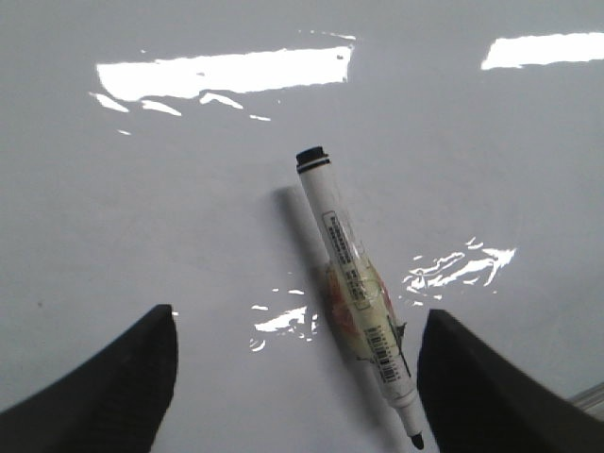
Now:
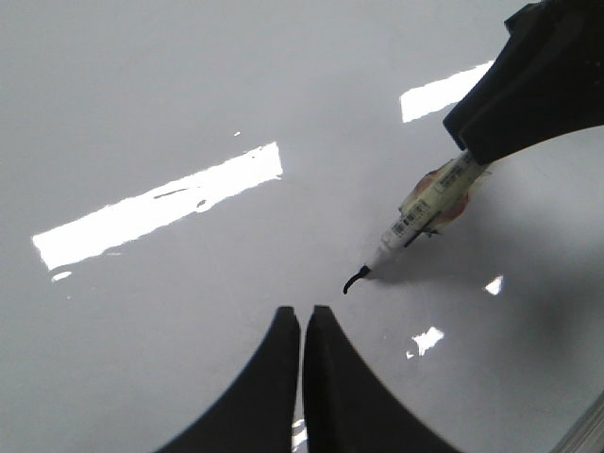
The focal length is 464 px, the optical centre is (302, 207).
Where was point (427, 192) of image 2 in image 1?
moved
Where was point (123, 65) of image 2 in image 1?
out of view
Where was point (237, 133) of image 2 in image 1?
out of view
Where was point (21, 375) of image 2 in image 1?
[155, 141]
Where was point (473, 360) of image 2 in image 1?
[546, 282]
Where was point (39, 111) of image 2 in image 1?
out of view
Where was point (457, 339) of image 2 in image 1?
[538, 258]
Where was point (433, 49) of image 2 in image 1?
out of view
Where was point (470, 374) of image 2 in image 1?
[539, 292]
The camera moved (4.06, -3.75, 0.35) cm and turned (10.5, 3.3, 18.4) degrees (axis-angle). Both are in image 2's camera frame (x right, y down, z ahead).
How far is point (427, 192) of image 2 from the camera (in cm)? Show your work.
Match in image 1: it moved, so can't triangulate
Estimated depth ~ 24.9 cm
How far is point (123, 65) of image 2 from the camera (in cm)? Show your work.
Match in image 1: out of view, so can't triangulate
Estimated depth ~ 28.4 cm
